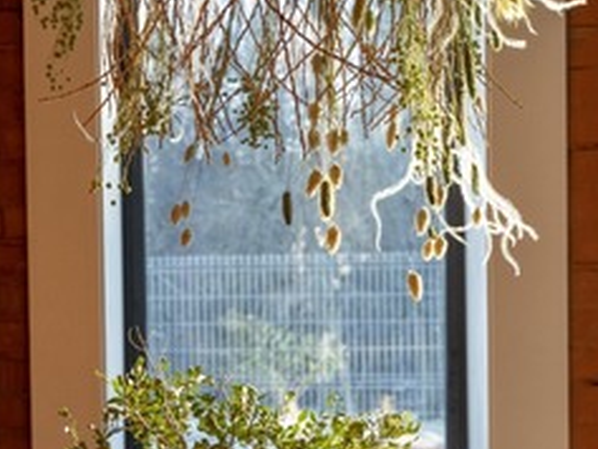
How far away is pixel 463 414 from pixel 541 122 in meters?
0.72

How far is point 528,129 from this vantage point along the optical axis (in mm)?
3723

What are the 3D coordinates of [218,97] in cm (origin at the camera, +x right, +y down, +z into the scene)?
(-11, -17, 244)

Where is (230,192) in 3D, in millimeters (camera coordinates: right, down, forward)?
(-154, -71, 4012)

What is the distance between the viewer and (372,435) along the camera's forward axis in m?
2.30

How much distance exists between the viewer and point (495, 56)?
374 centimetres

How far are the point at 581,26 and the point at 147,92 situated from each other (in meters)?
1.56

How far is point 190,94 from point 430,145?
0.36 metres

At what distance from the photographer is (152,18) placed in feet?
7.93

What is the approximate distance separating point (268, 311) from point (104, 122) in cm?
61

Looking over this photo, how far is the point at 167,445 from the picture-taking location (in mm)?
2260

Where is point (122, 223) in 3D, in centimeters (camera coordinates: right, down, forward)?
(-40, 0, 400)

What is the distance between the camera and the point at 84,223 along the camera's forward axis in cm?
369

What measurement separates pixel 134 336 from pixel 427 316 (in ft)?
2.19

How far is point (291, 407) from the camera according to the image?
2.30 metres

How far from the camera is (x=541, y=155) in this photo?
372 cm

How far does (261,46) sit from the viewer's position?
2.36 m
